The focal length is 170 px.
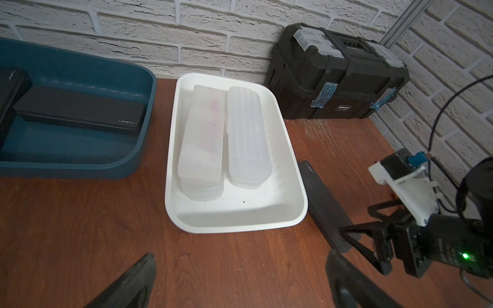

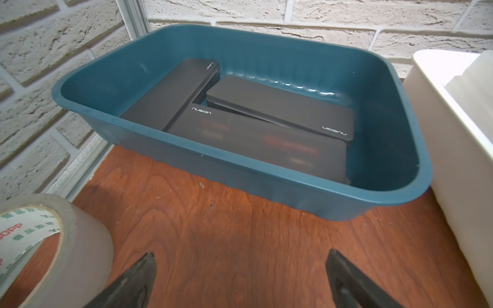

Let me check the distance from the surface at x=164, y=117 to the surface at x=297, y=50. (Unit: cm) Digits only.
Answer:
22.9
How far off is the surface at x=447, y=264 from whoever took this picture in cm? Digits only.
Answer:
15.2
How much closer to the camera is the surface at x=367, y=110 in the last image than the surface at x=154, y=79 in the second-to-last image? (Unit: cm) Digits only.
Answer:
13.3
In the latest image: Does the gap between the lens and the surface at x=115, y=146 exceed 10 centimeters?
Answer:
yes
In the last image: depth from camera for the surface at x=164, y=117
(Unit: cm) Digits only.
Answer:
21.6
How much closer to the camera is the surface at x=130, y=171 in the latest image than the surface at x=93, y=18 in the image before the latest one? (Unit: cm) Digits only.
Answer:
17.4
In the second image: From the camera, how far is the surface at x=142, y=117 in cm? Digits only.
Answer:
21.7
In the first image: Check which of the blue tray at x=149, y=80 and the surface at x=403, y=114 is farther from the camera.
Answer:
surface at x=403, y=114
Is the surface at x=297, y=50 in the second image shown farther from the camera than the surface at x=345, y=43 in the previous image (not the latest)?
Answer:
no
